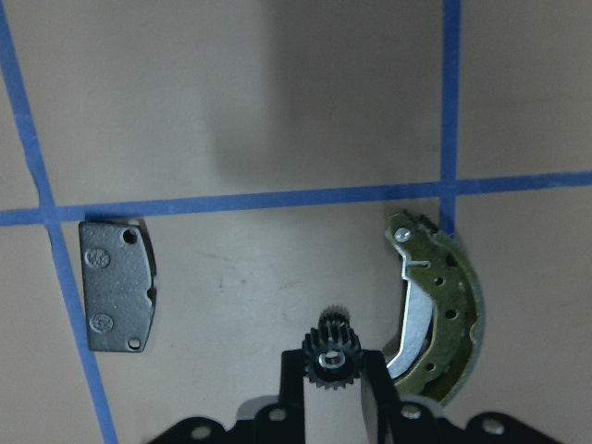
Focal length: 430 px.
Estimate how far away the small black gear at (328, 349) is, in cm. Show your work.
Physical size ≈ 2.0 cm
Endpoints: (304, 352), (360, 346)
Size in the image = √((360 − 304)² + (352 − 346)²) = 56 px
Distance from the camera = focal length × physical size ÷ size in the image = 430 × 2.0 ÷ 56 = 15.4 cm
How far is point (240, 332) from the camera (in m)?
0.29
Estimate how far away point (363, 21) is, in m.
0.23
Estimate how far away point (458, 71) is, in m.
0.24
